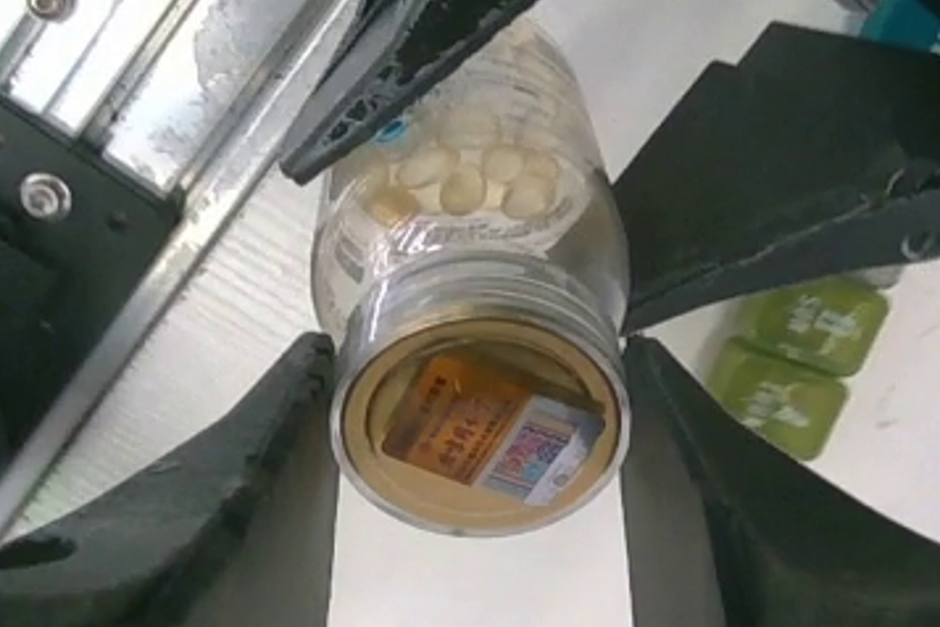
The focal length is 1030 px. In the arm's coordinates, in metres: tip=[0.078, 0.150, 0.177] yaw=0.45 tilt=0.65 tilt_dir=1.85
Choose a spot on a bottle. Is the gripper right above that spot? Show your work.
Bottle: at (472, 243)
Going straight down, the gripper lands at: (421, 167)
Offset right in the picture ~ -0.002 m
Offset up in the picture ~ 0.019 m, after correcting for the viewing angle (in raw pixels, the point is below the landing spot)
Picture right, in the arm's axes = (cos(yaw), sin(yaw)) = (cos(0.45), sin(0.45)) = (0.900, 0.435)
Picture up, in the arm's axes = (-sin(yaw), cos(yaw)) = (-0.435, 0.900)
Move = offset right * picture right + offset up * picture up = -0.002 * (0.900, 0.435) + 0.019 * (-0.435, 0.900) = (-0.010, 0.016) m
Goal = tip + move = (0.078, 0.150) + (-0.010, 0.016) = (0.068, 0.166) m
Distance to move = sqrt((-0.010)**2 + 0.016**2) = 0.019 m
Lined up (within 0.02 m)? 0.019 < 0.02, so yes
